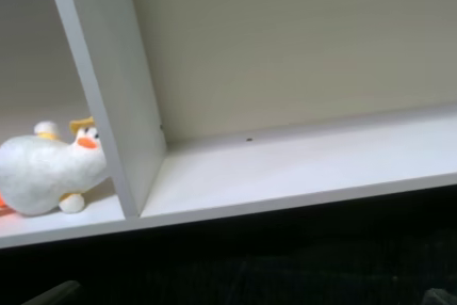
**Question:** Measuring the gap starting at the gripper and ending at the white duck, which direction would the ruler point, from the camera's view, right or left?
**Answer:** Left.

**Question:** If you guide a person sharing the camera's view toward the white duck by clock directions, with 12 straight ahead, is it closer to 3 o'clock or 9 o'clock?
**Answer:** 9 o'clock.

